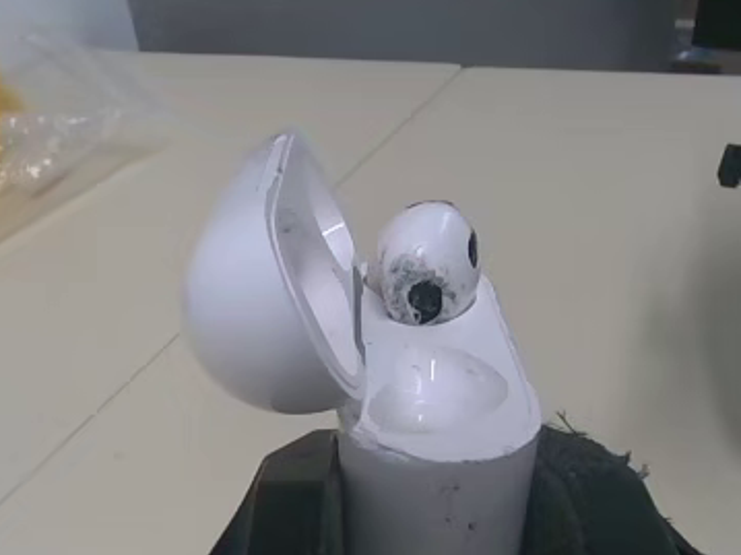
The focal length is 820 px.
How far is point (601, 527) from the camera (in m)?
0.069
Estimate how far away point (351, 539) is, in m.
0.084
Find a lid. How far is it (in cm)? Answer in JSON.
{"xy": [271, 324], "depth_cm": 7.3}
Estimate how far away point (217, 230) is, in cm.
7.5
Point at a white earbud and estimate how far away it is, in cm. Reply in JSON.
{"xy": [428, 273], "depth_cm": 8.5}
